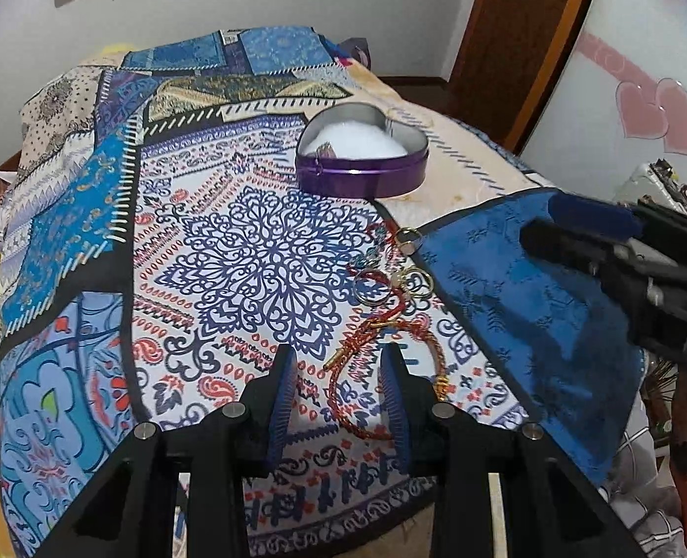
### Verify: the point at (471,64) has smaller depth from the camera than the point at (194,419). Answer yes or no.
No.

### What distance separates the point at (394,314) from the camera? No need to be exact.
160 millimetres.

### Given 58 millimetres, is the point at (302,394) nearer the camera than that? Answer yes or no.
No.

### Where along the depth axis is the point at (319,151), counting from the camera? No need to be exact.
203 millimetres.

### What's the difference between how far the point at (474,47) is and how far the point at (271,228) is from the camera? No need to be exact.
1233 millimetres.

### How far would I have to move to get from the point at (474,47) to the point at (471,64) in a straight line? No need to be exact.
136 millimetres.

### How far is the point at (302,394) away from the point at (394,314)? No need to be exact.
65 millimetres.

